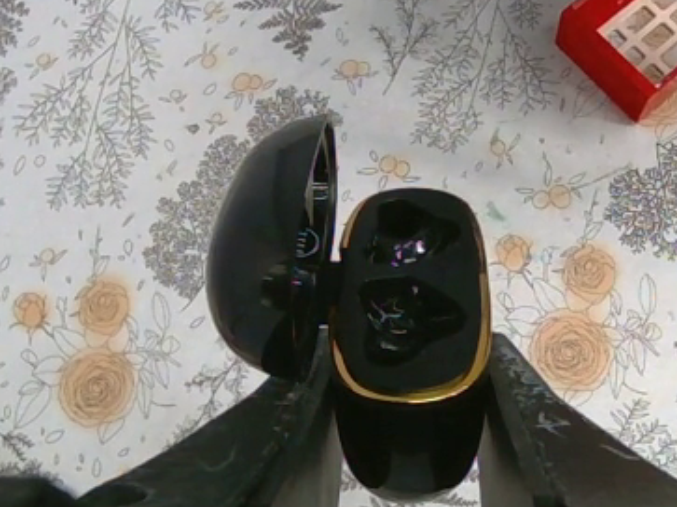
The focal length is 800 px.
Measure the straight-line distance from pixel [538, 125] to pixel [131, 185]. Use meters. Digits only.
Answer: 0.221
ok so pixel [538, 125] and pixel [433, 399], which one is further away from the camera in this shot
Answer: pixel [538, 125]
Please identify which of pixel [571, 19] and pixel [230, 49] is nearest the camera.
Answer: pixel [571, 19]
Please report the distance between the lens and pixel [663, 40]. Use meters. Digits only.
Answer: 0.419
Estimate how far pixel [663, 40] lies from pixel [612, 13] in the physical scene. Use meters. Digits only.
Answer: 0.031
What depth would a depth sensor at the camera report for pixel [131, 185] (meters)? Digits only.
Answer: 0.445
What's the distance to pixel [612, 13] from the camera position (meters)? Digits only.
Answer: 0.426
